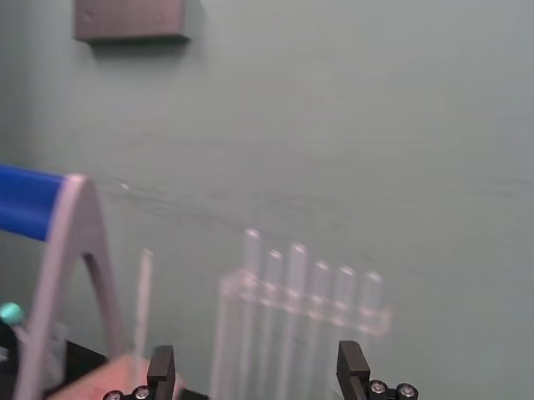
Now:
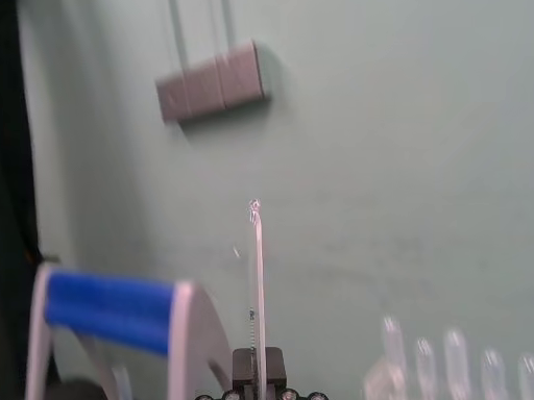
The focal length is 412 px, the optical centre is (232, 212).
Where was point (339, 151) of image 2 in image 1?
[239, 106]
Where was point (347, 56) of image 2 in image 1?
[264, 20]
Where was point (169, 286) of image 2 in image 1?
[57, 177]
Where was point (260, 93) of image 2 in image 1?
[180, 32]
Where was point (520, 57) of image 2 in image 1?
[395, 58]
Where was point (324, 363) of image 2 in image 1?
[188, 298]
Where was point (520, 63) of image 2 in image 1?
[395, 63]
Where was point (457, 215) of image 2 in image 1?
[323, 179]
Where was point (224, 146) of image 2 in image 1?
[132, 78]
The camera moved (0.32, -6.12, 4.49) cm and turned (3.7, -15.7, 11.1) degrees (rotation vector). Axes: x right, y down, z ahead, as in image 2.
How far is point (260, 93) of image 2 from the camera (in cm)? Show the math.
Match in image 1: (180, 32)
Lens distortion: small
Corrected for the turn = (180, 32) rotated by (-3.7, 15.7, -11.1) degrees = (263, 66)
Disparity in y = 66 - 93 = -27 px
Pixels from centre = 66 - 212 = -146 px
Depth = (focal length · move down - pixels from centre · move ahead) / disparity = (412 · (-6.12) - (-146) · 4.49) / (-27) = (-2521.44 - (-655.54)) / (-27) = -1865.9 / (-27) = 69.1 cm
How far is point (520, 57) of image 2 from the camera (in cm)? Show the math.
Match in image 1: (395, 58)
Lens distortion: small
Corrected for the turn = (395, 58) rotated by (-3.7, 15.7, -11.1) degrees = (501, 23)
Disparity in y = 23 - 57 = -34 px
Pixels from centre = 23 - 212 = -189 px
Depth = (focal length · move down - pixels from centre · move ahead) / disparity = (412 · (-6.12) - (-189) · 4.49) / (-34) = (-2521.44 - (-848.61)) / (-34) = -1672.83 / (-34) = 49.2 cm
